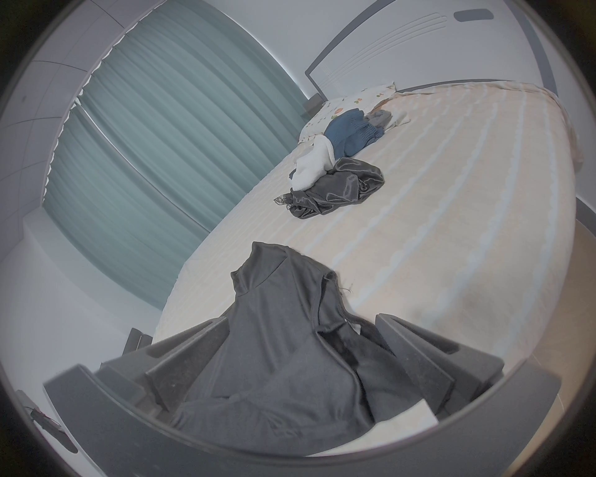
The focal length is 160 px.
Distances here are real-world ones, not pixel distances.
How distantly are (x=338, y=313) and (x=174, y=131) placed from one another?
6.123ft

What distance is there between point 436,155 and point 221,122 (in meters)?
1.656

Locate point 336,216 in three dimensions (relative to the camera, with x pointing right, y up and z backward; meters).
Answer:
(0.080, 0.045, -0.324)

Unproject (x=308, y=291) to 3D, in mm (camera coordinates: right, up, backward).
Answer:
(17, -83, -246)

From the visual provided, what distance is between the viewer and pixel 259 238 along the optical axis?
0.514 m

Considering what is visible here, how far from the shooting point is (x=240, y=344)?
25.8cm

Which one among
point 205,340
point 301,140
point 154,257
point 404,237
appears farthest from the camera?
point 154,257

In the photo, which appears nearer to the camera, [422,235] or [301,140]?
[422,235]

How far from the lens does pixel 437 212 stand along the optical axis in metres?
0.180

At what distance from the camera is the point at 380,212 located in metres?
0.253

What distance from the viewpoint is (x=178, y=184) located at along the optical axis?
1.335 meters

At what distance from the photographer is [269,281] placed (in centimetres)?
32.3

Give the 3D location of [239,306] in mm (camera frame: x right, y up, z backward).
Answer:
(-133, -155, -335)

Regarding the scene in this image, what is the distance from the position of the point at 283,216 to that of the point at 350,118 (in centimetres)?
35.4

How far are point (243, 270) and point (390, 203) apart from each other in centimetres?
36.8

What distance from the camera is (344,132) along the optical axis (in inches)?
15.41

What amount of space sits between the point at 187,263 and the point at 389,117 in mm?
1722

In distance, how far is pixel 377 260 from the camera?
20.7 cm

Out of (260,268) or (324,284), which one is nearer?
(324,284)

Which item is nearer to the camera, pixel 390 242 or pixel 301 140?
pixel 390 242

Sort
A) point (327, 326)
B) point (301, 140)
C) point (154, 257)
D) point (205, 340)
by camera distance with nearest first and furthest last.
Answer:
point (205, 340) → point (327, 326) → point (301, 140) → point (154, 257)

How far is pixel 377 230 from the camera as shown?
236 mm

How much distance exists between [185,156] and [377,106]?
1.603 metres
